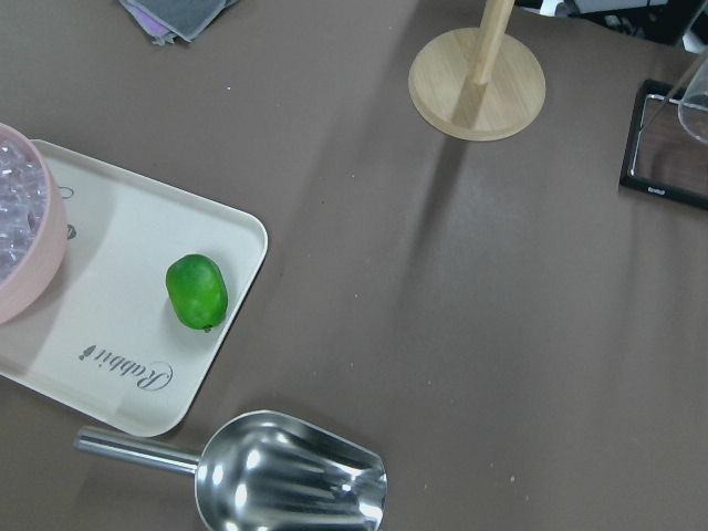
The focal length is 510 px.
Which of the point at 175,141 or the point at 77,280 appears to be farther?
the point at 175,141

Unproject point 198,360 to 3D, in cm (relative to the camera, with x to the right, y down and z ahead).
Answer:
(-14.0, 8.6, 45.7)

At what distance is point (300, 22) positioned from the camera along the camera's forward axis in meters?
0.617

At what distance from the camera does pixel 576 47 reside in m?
0.595

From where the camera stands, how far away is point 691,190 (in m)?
0.513

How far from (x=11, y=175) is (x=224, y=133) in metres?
0.203

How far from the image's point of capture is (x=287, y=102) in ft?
1.875

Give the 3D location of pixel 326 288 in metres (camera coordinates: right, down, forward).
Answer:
(-0.027, 0.023, 0.484)

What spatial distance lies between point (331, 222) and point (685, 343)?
344mm

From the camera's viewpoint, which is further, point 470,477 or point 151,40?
point 151,40

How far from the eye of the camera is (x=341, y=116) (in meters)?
0.562

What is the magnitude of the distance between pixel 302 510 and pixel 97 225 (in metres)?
0.337

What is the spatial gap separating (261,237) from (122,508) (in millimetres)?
259

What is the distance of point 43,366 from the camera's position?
457 mm

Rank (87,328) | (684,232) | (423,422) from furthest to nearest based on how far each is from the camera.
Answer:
(684,232) → (87,328) → (423,422)

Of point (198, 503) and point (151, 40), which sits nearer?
point (198, 503)

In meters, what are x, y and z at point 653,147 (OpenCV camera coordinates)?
(0.311, -0.121, 0.533)

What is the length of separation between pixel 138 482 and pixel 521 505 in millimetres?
312

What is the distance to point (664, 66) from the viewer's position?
0.582 metres

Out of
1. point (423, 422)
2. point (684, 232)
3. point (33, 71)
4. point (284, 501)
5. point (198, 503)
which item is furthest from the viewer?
point (33, 71)

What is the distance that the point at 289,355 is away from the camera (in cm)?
45.9

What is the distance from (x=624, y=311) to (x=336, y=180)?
303mm

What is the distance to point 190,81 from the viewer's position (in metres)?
0.585
